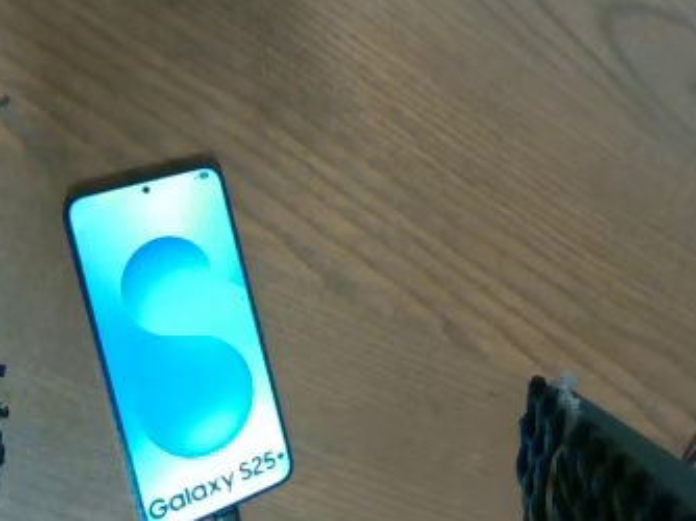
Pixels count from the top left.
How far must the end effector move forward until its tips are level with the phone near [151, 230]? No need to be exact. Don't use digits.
Nineteen centimetres

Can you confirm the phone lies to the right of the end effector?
No

